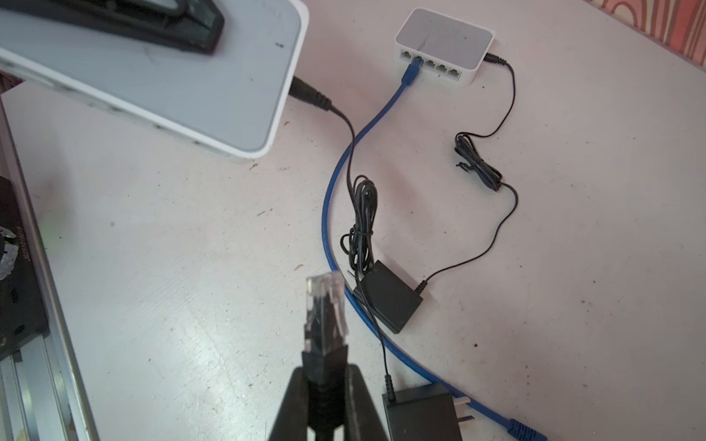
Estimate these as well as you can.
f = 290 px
Which one's further back, the spot at pixel (242, 145) or the spot at pixel (215, 375)? The spot at pixel (215, 375).
How far is the spot at pixel (376, 114) from where the picture was taken? Roughly is fine. ~341 mm.
Next, the distance between the spot at pixel (170, 117) and the spot at pixel (376, 114). Roughly is fine. ~273 mm.
If I'm looking through this camera, how far away is the spot at pixel (549, 47)? Roughly is fine. ~380 mm.
How far from the camera would you say the spot at pixel (506, 396) is? Roughly is fine. ~247 mm.
Compute the norm of the vector from the spot at pixel (50, 398) to the spot at pixel (242, 145). Roughly is fine. ~314 mm.
depth of the spot at pixel (50, 398)
Roughly is fine. ~230 mm.
The spot at pixel (170, 117) is less than 210 mm from camera, true? (yes/no) Yes.
